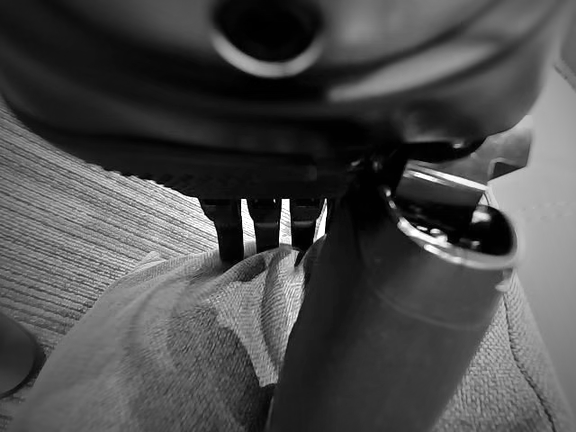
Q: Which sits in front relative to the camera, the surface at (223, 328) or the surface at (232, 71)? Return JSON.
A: {"estimate": "surface at (232, 71)"}
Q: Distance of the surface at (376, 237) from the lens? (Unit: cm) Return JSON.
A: {"estimate_cm": 5.5}
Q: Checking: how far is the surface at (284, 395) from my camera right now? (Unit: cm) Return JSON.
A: {"estimate_cm": 7.0}
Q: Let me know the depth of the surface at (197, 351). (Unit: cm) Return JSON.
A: {"estimate_cm": 8.3}
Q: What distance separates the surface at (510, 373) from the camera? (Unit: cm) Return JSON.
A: {"estimate_cm": 8.1}
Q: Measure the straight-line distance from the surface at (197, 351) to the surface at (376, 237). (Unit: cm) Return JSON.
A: {"estimate_cm": 6.5}
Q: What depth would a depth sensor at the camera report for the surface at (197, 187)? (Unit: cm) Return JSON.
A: {"estimate_cm": 7.5}
